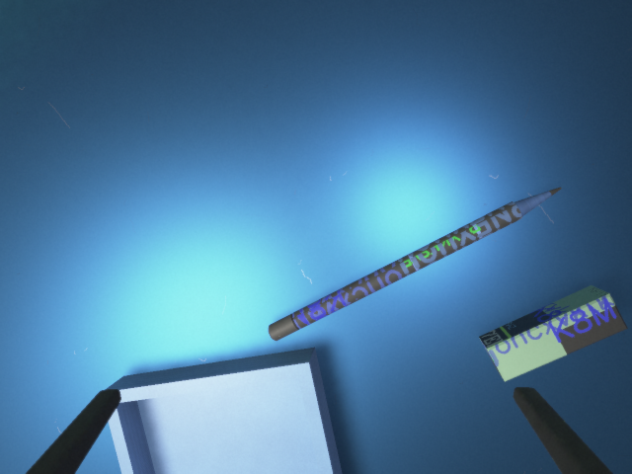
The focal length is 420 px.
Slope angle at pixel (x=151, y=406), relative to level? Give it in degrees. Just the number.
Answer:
0
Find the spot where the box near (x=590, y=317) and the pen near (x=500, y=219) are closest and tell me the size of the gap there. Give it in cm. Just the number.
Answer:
4.1
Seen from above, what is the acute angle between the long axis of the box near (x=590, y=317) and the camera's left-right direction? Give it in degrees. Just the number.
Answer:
29
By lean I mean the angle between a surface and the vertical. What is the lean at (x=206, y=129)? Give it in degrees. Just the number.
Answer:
90
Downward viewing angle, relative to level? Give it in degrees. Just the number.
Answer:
79
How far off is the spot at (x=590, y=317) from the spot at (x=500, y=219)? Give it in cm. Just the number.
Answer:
5.3
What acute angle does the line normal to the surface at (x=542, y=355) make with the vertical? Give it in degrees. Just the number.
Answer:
0
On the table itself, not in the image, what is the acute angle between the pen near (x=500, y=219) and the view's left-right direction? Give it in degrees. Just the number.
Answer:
29
